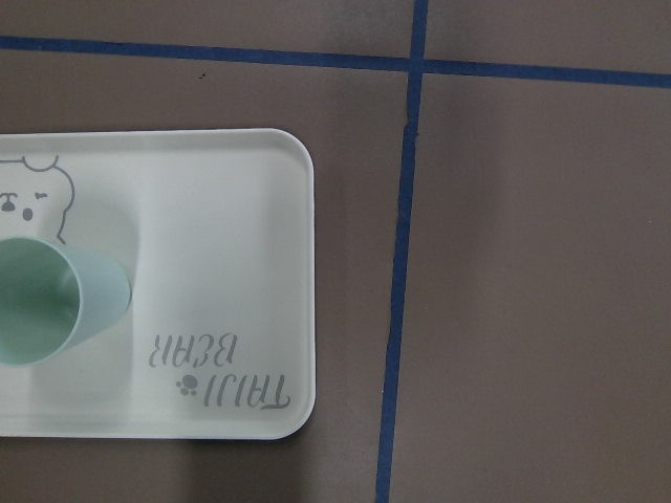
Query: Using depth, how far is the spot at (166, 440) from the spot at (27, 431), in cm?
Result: 10.1 centimetres
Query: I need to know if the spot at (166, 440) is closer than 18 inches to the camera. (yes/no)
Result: yes
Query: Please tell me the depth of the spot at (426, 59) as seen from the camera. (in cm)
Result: 35.8 centimetres
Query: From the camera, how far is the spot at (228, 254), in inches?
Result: 14.0 inches
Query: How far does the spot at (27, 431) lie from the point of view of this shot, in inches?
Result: 13.9 inches
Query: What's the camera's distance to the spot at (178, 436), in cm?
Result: 34.9 centimetres
